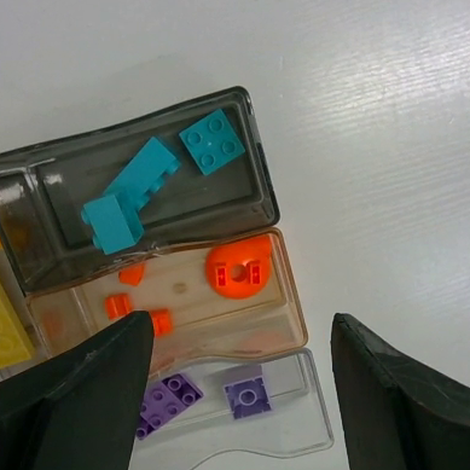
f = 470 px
1. What's the forward offset of the purple lego @ [248, 399] from the fingertips along the tool axis? Roughly is fine. Say it as you would aloud.
seven centimetres
